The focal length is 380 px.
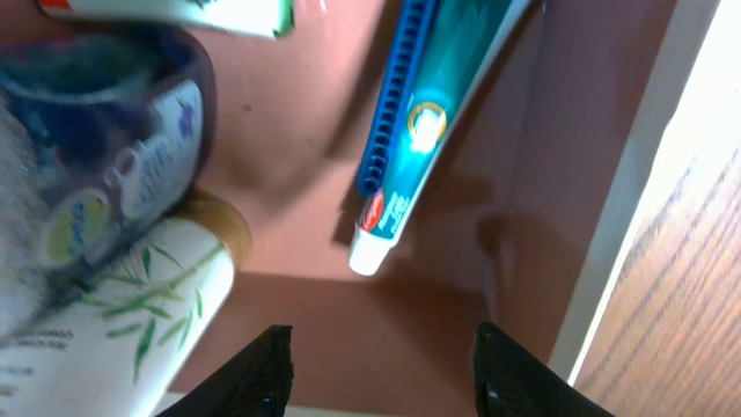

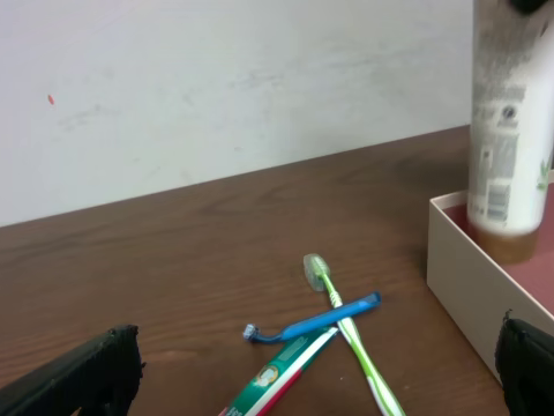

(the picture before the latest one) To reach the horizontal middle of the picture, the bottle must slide right.
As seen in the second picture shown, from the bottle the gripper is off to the left.
